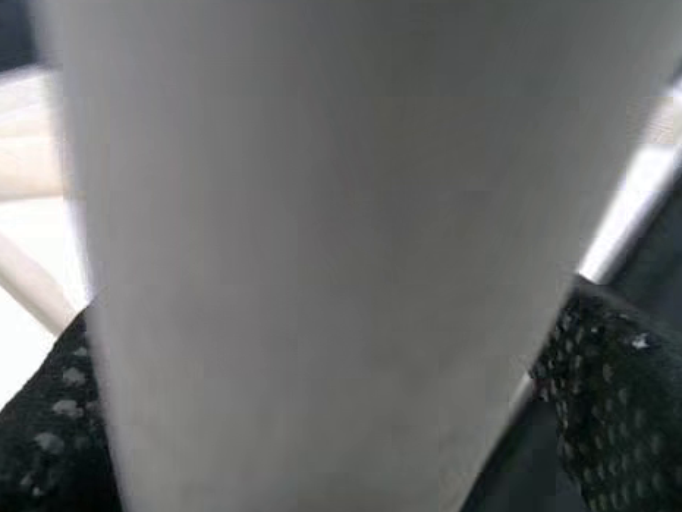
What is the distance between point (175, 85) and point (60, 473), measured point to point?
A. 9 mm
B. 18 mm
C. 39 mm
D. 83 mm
C
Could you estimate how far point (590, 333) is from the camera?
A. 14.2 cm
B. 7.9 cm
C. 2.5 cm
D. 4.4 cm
B
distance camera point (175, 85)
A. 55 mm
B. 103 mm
A
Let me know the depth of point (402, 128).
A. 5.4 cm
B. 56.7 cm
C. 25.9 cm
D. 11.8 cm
A
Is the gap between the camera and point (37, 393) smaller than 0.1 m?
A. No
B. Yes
B
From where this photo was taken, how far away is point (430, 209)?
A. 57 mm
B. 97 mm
A
